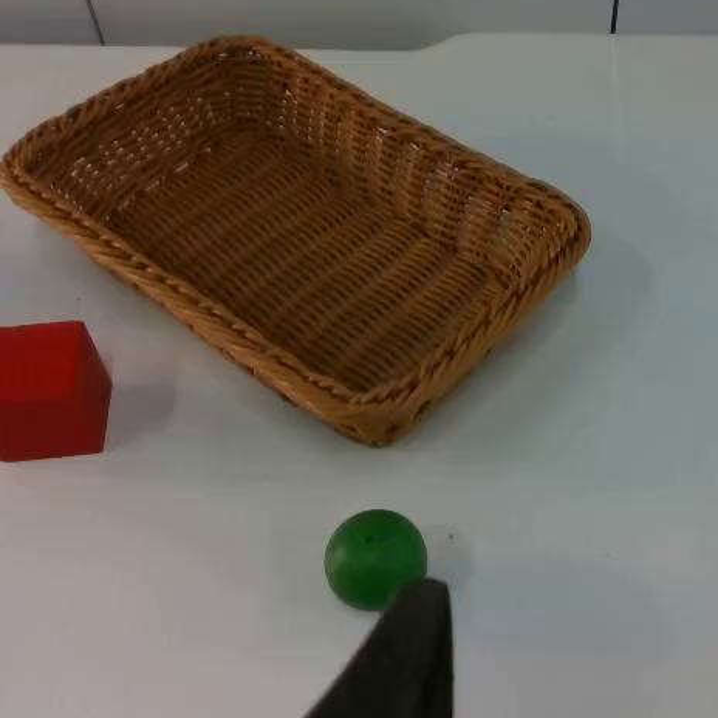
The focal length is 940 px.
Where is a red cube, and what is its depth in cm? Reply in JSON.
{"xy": [50, 390], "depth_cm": 43.1}
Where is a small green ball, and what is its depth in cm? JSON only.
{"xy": [375, 559], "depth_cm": 38.9}
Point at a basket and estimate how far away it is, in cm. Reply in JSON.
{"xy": [464, 365], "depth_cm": 42.9}
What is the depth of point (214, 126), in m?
0.602
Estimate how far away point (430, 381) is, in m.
0.412
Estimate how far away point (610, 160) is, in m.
0.611
